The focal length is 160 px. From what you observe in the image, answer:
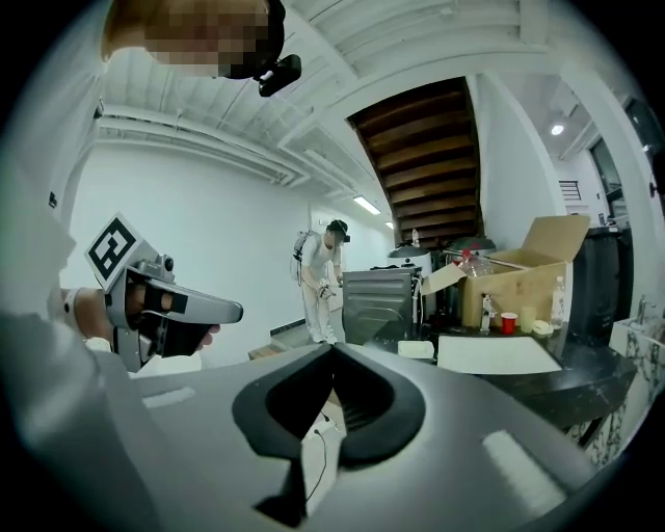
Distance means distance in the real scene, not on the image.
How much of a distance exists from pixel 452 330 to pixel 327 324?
1.471m

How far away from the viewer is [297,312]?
94.75 inches

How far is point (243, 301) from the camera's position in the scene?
5.753ft

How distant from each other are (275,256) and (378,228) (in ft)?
12.812

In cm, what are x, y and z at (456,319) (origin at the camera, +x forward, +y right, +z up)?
(137.1, 133.3, -59.3)

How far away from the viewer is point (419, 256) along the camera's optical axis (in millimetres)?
1642

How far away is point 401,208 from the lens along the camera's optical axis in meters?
2.287

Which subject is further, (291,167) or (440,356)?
(291,167)

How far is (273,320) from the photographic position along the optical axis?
6.759 ft

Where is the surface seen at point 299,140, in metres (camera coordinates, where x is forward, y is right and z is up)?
(1.769, -0.430, 1.654)

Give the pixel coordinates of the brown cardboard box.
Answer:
(526,272)

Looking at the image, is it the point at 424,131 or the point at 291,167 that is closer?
the point at 424,131

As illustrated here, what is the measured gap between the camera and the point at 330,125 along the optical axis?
1.365 m

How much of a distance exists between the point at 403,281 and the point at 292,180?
224.7cm

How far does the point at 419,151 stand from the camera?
145.7 cm

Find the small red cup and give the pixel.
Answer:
[508,322]

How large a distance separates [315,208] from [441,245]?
92.81 inches

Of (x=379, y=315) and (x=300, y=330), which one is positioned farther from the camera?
(x=300, y=330)

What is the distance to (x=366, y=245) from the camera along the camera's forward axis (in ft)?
14.273
